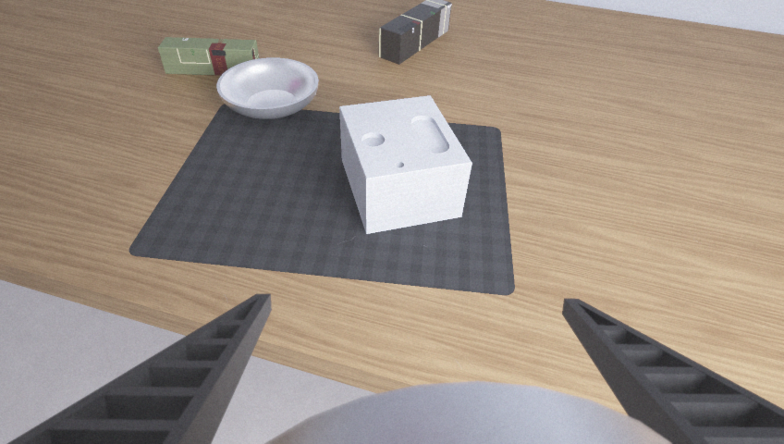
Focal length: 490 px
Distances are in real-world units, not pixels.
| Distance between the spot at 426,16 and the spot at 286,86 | 19 centimetres |
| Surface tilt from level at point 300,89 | 34 degrees |
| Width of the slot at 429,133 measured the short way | 2 centimetres |
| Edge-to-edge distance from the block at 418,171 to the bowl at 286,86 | 7 centimetres |
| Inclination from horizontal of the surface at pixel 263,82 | 33 degrees |
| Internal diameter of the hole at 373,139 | 2 centimetres |
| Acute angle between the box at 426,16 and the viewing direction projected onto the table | 32 degrees |
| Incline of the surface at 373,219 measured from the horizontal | 90 degrees |
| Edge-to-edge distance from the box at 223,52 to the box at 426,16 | 14 centimetres |
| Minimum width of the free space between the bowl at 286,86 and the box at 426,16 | 11 centimetres |
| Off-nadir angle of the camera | 44 degrees |
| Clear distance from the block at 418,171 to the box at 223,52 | 18 centimetres |
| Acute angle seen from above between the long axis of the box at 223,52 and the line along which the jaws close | 0 degrees |
